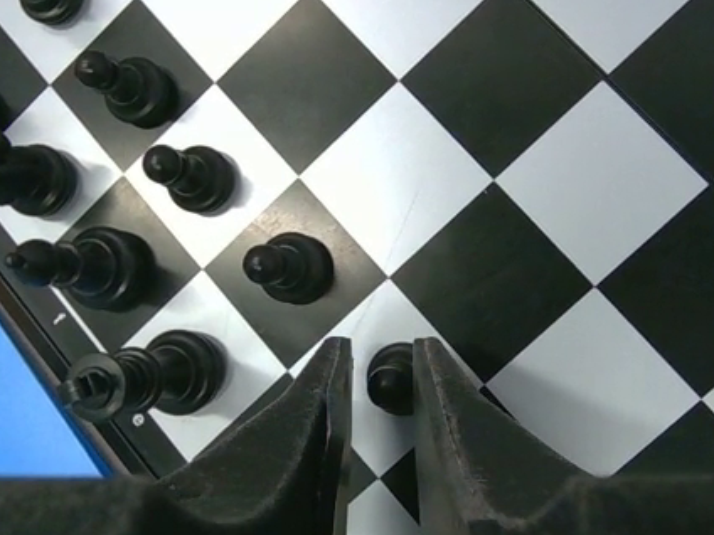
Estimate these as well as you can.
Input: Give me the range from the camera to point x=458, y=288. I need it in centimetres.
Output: Looks like 15.9 cm.
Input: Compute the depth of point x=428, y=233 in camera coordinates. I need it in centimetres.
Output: Roughly 16.2 cm.
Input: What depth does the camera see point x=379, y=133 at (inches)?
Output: About 6.5 in from the camera.
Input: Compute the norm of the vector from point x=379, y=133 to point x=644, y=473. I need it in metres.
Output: About 0.092 m, straight-line.
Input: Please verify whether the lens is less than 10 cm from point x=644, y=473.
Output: No
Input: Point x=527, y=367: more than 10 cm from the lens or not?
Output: Yes
